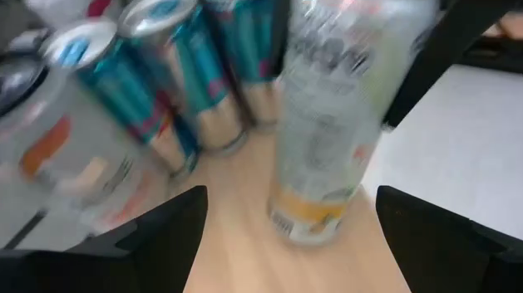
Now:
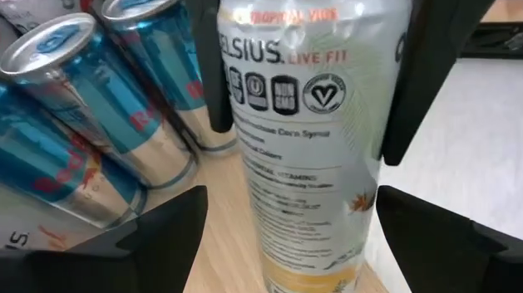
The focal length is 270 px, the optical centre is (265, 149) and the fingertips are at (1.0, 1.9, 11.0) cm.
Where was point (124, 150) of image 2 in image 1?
[194, 111]
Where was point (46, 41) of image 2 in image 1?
[153, 8]
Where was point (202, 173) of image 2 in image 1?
[249, 145]
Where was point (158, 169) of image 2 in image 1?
[215, 134]
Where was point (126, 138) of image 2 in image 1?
[199, 101]
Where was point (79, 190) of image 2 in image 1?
[154, 139]
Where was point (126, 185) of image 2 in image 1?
[187, 143]
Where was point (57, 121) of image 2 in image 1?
[150, 77]
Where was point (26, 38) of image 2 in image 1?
[136, 3]
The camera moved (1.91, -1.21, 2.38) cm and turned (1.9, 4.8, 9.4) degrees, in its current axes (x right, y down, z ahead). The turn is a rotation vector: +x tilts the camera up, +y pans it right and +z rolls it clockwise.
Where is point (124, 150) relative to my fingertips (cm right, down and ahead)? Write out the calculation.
Match in image 1: (194, 111)
Lens distortion: small
With the camera's turn undone = (194, 111) rotated by (-1.9, -4.8, -9.4) degrees = (165, 133)
Disparity in x = 165 - 124 = 41 px
Pixels from centre = 165 - 265 = -100 px
Depth = (focal length * move right - pixels from centre * move ahead) / disparity = (270 * 1.91 - (-100) * 2.38) / 41 = (515.7 - (-238)) / 41 = 753.7 / 41 = 18.4 cm
Right of the camera = (x - centre x) * depth / focal length = (124 - 265) * 18.4 / 270 = -9.6 cm
Down from the camera = (y - centre y) * depth / focal length = (150 - 149) * 18.4 / 270 = 0.1 cm
From the fingertips = (right, down, depth) - fingertips = (-9.6, 0.1, 18.4) - (1.0, 1.9, 11.0) = (-10.6, -1.8, 7.4) cm
Between the fingers? no
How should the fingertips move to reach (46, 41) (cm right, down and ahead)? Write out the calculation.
Match in image 1: (153, 8)
Lens distortion: small
With the camera's turn undone = (153, 8) rotated by (-1.9, -4.8, -9.4) degrees = (106, 36)
Disparity in x = 106 - 46 = 60 px
Pixels from centre = 106 - 265 = -159 px
Depth = (focal length * move right - pixels from centre * move ahead) / disparity = (270 * 1.91 - (-159) * 2.38) / 60 = (515.7 - (-378.42)) / 60 = 894.12 / 60 = 14.9 cm
Right of the camera ≈ -12.2 cm
Down from the camera ≈ -6.1 cm
From the fingertips = (right, down, depth) - fingertips = (-12.2, -6.1, 14.9) - (1.0, 1.9, 11.0) = (-13.2, -8.0, 3.9) cm
Between the fingers? no
